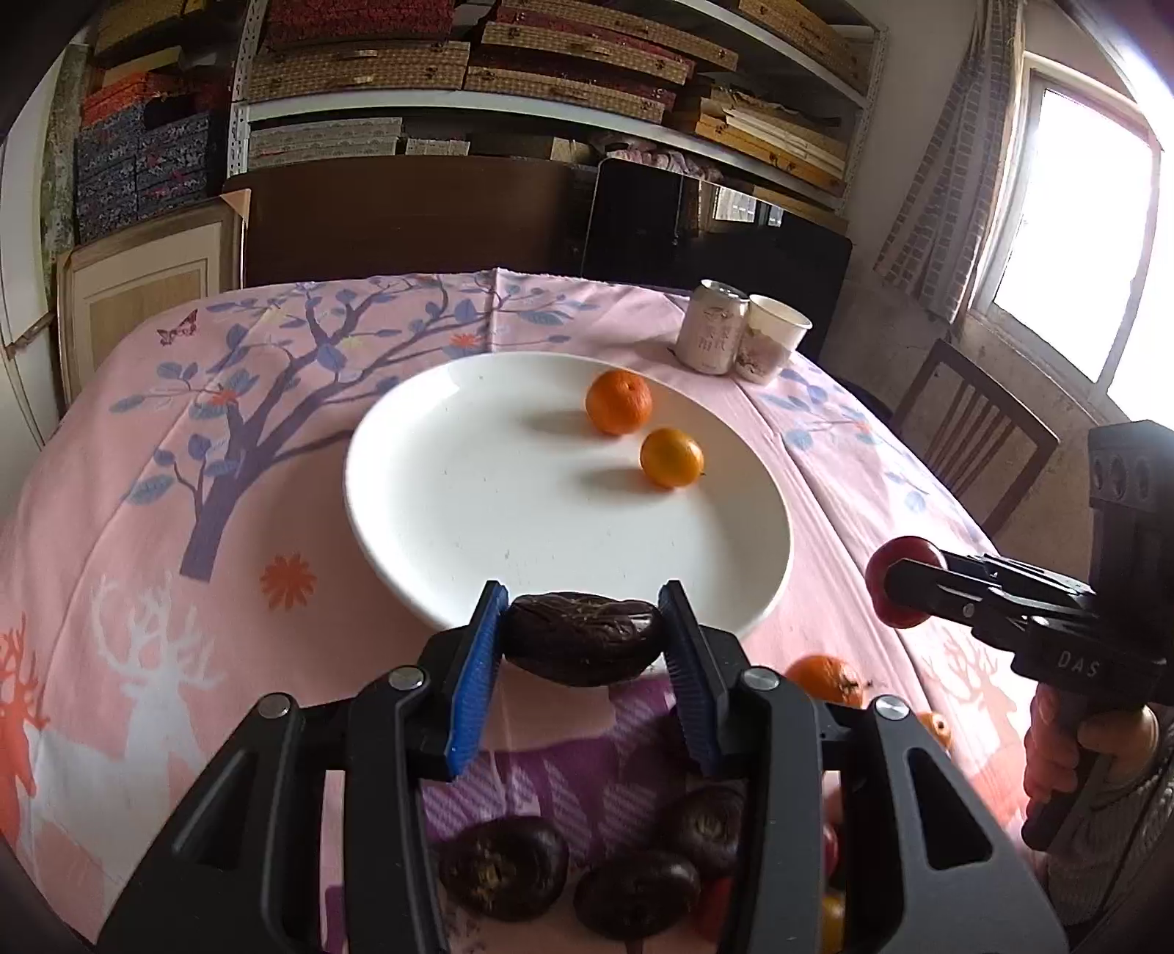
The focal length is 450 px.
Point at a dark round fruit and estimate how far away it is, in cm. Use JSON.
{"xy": [519, 859], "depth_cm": 11.2}
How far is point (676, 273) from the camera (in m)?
1.12
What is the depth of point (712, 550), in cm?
25.5
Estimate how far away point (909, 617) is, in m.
0.15
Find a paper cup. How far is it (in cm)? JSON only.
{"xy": [776, 329], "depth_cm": 41.2}
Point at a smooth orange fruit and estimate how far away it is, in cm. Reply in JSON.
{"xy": [617, 402], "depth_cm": 29.8}
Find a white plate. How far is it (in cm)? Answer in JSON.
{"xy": [478, 472], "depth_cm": 26.4}
